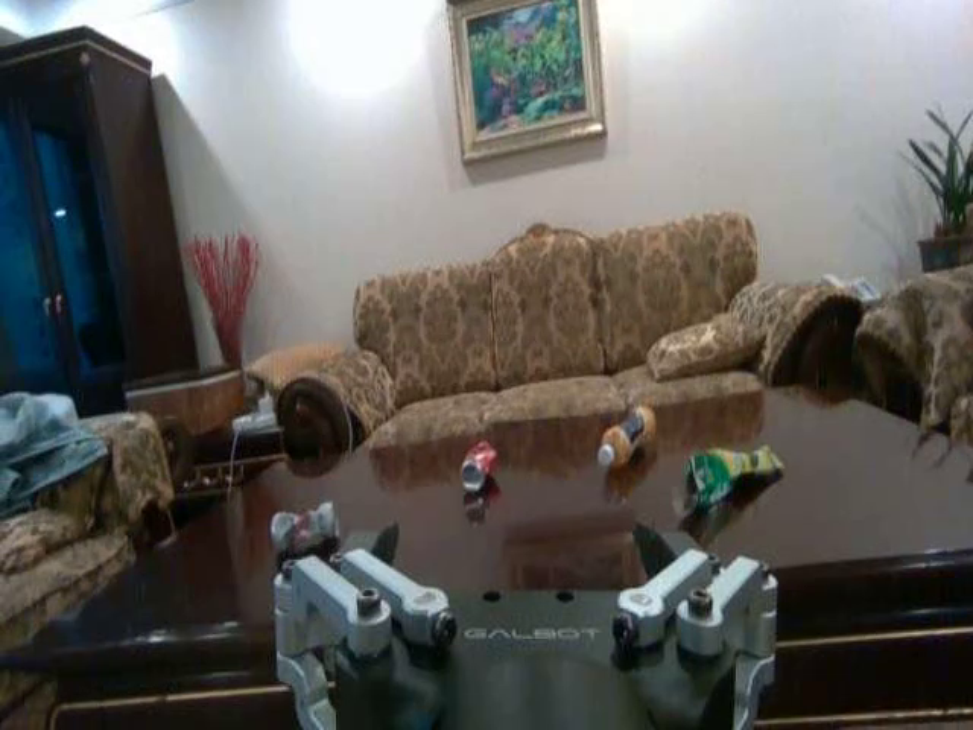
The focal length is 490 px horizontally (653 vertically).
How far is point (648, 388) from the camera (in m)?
1.902
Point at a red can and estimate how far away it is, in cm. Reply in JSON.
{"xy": [481, 457], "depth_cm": 109.8}
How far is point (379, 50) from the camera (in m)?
2.749
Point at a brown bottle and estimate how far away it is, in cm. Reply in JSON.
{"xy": [619, 441], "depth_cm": 103.8}
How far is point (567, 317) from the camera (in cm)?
244.2
